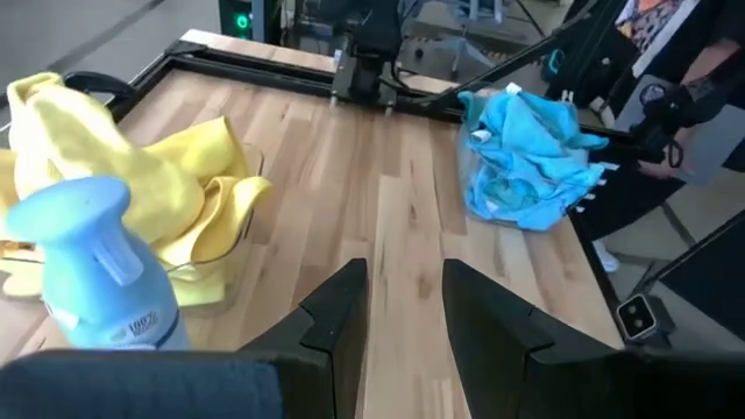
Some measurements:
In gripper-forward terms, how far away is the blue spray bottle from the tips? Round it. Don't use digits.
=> Seven centimetres.
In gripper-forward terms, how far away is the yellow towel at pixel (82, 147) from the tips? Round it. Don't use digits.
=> Twenty-four centimetres.
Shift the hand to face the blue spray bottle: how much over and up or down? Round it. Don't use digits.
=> Left fourteen centimetres; down five centimetres.
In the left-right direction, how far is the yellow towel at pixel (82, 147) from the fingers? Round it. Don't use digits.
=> Left twenty-seven centimetres.
